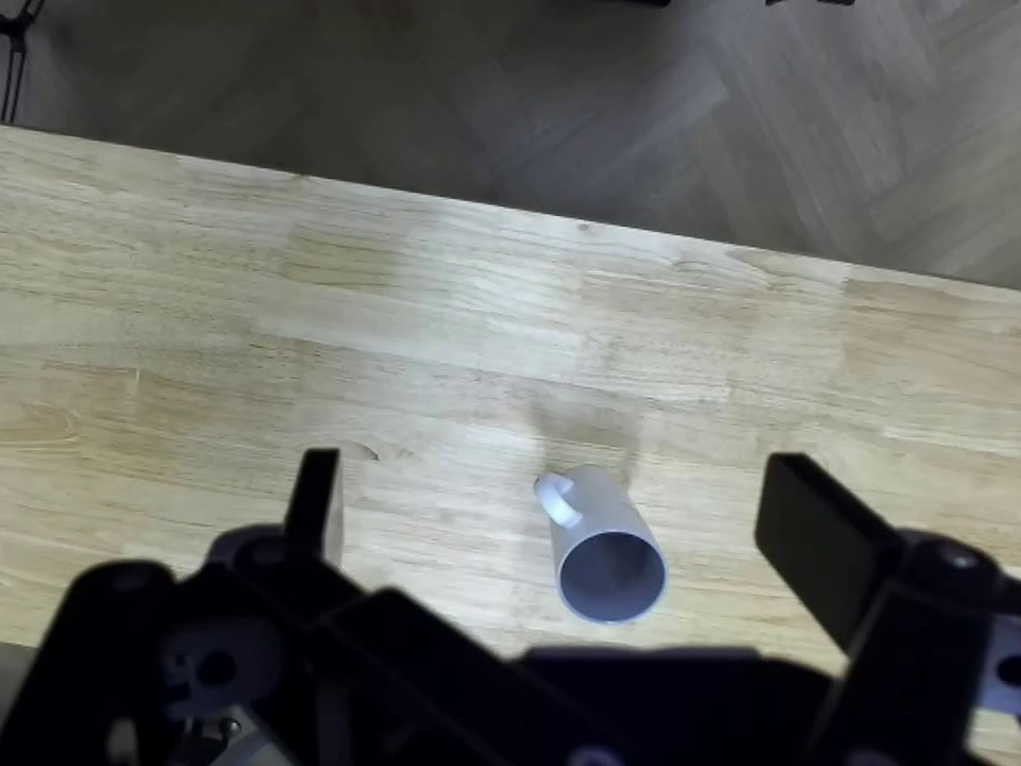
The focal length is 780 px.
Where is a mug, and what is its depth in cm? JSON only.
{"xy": [589, 510], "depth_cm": 61.4}
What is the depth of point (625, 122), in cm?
125.3
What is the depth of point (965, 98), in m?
1.204
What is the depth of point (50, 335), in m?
0.688
